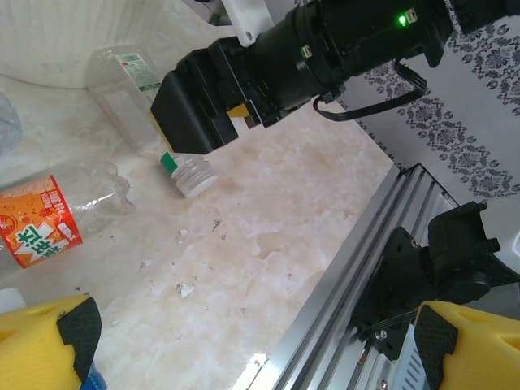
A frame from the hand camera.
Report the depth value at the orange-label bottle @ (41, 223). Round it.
0.21 m
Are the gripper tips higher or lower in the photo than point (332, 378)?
higher
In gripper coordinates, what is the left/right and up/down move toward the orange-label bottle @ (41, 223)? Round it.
left: 0.14 m, then down: 0.04 m
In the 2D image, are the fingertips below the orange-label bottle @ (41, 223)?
yes
